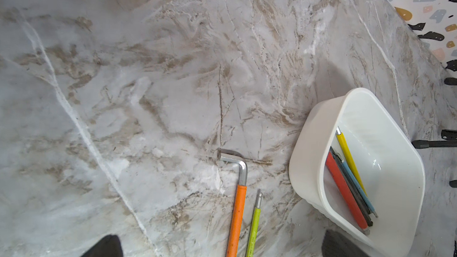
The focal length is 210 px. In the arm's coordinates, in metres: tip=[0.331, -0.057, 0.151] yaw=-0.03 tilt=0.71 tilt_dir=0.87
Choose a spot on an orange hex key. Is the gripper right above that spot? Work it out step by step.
Orange hex key: pixel (233, 238)
Where the gripper would land: (158, 185)
Gap right in the image ≈ 0.084 m
Gap up in the image ≈ -0.064 m
Image right, in the arm's axes = (cos(yaw), sin(yaw)) = (cos(-0.03), sin(-0.03)) = (1.000, -0.030)
Image up, in the arm's axes = (-sin(yaw), cos(yaw)) = (0.030, 1.000)
Move = gap right × image right + gap up × image up = 0.084 × (1.000, -0.030) + (-0.064) × (0.030, 1.000) = (0.082, -0.067) m
New position = tip + move = (0.331, -0.057) + (0.082, -0.067) = (0.413, -0.124) m
Distance to move = √(0.082² + (-0.067)²) = 0.106 m
Lined up (within 0.02 m)? 0.106 ≥ 0.02, so no
